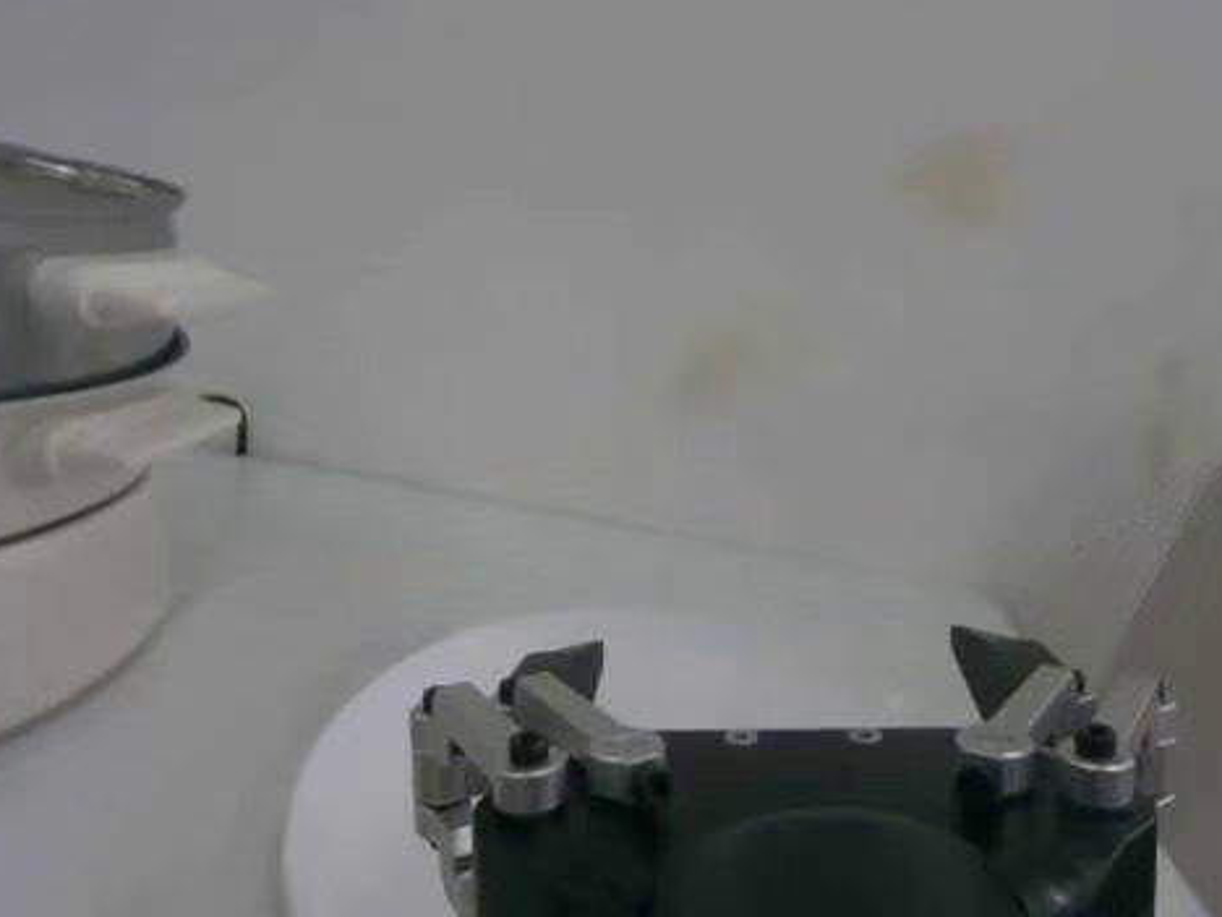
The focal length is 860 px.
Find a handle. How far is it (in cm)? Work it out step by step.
Position in the image: (124, 291)
Edge pixels: (32, 291), (265, 291)
Span in pixels = 265 - 32 = 233 px
True span: about 8.9 cm
Distance = focal length * true span / span in pixels = 860 * 8.9 / 233 = 32.8 cm
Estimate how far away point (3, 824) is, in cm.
31.7
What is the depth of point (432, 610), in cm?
52.0
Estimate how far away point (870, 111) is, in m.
0.633
